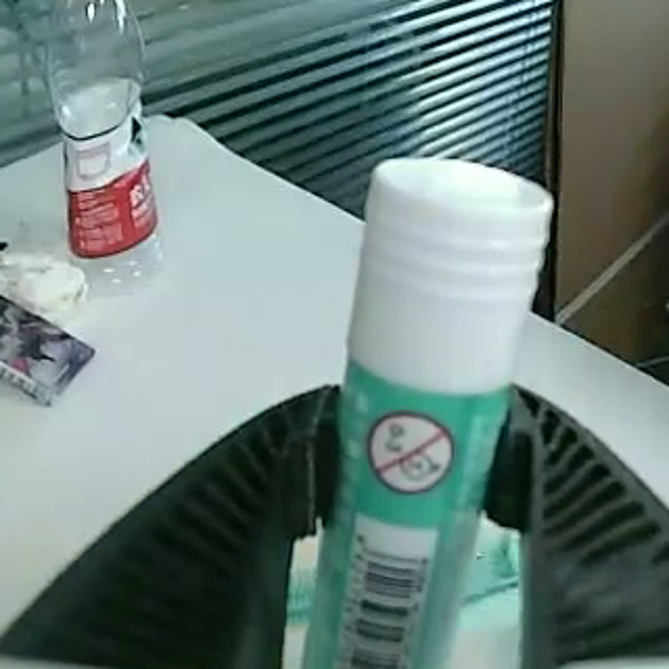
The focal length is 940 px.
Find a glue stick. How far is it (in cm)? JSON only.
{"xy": [456, 228], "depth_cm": 11.5}
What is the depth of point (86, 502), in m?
0.473
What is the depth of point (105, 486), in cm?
48.3
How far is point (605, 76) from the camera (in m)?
1.205
